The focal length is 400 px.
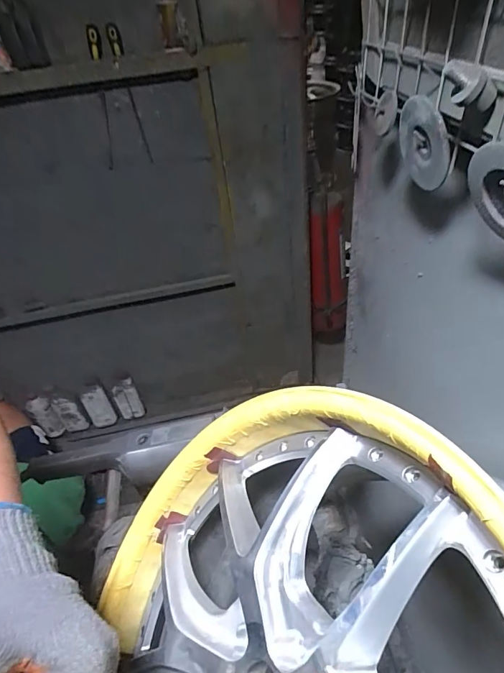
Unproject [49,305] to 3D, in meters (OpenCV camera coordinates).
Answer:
(-0.640, -0.084, 1.347)

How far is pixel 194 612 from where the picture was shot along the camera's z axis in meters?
0.38

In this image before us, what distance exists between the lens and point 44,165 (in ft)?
3.90

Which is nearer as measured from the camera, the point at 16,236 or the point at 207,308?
the point at 16,236

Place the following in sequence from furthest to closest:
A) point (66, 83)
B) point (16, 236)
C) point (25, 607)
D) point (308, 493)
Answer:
point (16, 236) > point (66, 83) > point (308, 493) > point (25, 607)

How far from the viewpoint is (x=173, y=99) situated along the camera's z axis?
111.2 cm

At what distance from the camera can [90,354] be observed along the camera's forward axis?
1463mm

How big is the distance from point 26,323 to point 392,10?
125.0 centimetres

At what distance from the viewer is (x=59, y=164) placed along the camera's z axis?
1198 millimetres

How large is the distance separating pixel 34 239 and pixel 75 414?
64.2cm

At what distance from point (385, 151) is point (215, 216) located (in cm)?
69.6

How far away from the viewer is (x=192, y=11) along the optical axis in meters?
1.03

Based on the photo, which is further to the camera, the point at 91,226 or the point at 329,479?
the point at 91,226

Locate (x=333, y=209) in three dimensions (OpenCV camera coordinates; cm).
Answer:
(28.5, -42.2, 144.9)

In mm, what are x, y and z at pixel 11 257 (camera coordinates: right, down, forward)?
(-697, -216, 1262)

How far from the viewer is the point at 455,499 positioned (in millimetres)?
258

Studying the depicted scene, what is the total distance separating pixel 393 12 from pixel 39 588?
745mm

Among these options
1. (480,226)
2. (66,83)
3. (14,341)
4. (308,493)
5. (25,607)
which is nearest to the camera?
(25,607)

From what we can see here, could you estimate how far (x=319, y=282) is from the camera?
1577 mm

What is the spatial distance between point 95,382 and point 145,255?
507 millimetres

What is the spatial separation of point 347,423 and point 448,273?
33.6 cm

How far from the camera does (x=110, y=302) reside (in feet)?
4.52

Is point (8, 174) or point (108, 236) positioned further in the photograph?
point (108, 236)
